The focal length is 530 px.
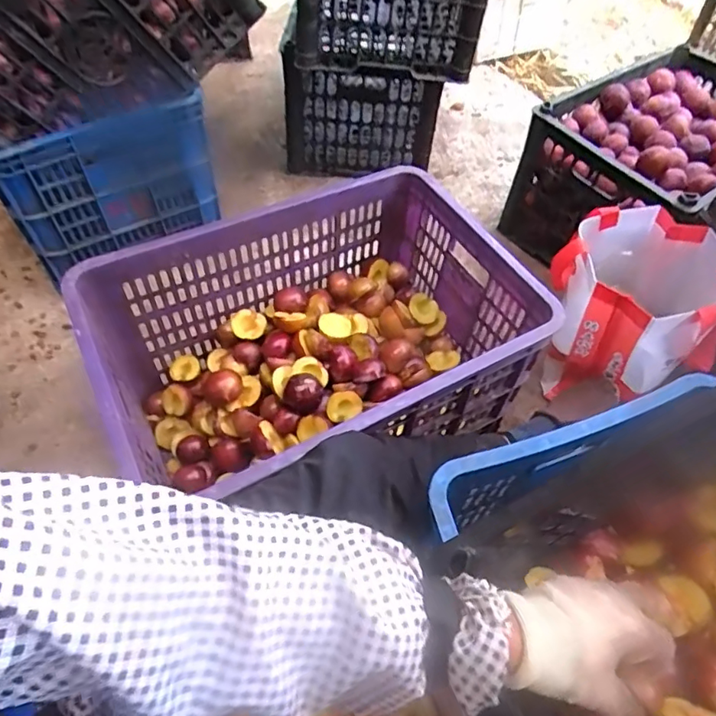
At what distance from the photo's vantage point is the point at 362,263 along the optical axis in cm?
90.1

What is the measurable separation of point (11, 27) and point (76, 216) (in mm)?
291

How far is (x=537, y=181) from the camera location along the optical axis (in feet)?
3.489

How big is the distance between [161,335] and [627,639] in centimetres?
68.9

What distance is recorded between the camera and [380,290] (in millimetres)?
875

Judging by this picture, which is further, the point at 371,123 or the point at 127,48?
the point at 371,123

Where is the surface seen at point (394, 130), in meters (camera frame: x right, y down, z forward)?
(0.083, -0.522, 1.224)

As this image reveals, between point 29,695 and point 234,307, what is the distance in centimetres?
62.8

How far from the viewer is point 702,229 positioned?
30.25 inches

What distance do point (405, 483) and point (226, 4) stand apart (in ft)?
2.570

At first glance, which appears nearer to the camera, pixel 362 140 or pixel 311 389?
pixel 311 389

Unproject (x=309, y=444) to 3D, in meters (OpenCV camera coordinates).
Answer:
(-0.048, 0.085, 0.523)

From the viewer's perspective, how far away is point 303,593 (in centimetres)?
30.5

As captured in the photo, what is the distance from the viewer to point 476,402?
71.2cm

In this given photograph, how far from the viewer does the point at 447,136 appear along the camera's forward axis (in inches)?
54.31

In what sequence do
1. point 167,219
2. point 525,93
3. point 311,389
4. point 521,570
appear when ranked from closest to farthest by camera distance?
point 521,570
point 311,389
point 167,219
point 525,93

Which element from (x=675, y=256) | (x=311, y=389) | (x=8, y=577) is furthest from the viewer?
(x=675, y=256)

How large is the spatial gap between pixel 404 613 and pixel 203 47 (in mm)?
898

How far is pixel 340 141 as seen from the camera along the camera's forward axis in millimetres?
1249

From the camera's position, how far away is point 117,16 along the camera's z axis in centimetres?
76.2

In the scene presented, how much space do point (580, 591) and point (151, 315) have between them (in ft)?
2.069

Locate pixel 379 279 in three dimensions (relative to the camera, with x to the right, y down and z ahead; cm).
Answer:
(3.7, -13.1, 89.5)

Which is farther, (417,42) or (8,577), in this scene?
(417,42)
